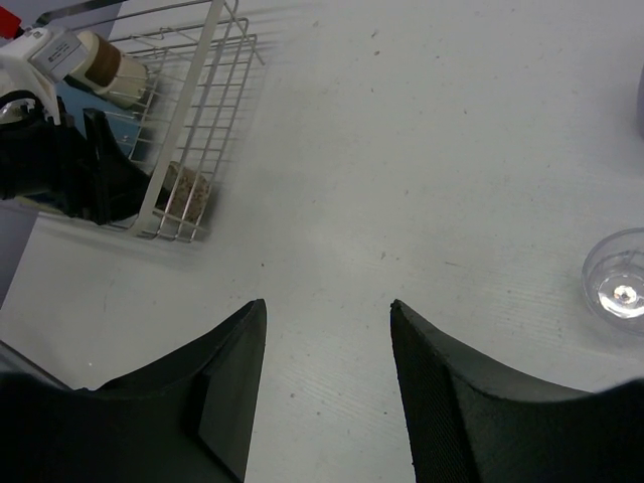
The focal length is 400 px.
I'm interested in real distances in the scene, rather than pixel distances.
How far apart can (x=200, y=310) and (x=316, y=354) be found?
6.34 inches

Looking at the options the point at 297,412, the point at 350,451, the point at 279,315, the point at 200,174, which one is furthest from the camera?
the point at 200,174

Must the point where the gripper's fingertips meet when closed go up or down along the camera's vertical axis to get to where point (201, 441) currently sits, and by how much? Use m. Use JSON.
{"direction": "down", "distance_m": 0.018}

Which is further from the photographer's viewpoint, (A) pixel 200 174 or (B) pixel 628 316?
(A) pixel 200 174

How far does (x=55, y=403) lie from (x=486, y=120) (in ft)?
1.275

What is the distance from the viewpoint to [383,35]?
0.437 metres

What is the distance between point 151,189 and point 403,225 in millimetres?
243

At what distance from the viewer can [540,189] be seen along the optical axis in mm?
327

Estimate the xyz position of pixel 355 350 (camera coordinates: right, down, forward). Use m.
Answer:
(0.024, 0.095, 0.365)

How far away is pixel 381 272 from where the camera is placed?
0.372 m

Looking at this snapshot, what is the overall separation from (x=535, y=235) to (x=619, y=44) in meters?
0.176

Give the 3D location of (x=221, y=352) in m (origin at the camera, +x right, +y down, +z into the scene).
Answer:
(-0.025, 0.024, 0.089)

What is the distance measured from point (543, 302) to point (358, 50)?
1.083ft

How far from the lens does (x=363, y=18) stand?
0.456 m

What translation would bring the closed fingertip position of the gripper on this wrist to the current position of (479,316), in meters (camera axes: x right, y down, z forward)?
(0.124, 0.039, 0.176)

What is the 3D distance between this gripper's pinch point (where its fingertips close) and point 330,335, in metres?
0.240

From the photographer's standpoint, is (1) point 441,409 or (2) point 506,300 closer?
(1) point 441,409

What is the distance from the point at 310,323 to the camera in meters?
0.393

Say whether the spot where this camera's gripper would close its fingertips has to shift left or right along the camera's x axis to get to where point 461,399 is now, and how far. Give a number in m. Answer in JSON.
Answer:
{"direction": "right", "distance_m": 0.024}

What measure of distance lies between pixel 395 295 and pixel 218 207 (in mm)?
251

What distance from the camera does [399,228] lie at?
0.374 metres

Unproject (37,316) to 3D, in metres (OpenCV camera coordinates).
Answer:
(-0.454, 0.107, 0.607)

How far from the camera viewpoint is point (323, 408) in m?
0.366

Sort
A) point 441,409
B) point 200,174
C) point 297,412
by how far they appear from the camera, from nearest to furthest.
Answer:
1. point 441,409
2. point 297,412
3. point 200,174

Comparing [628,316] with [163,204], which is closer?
[628,316]

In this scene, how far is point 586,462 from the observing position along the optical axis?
0.131ft

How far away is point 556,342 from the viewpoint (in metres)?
0.296
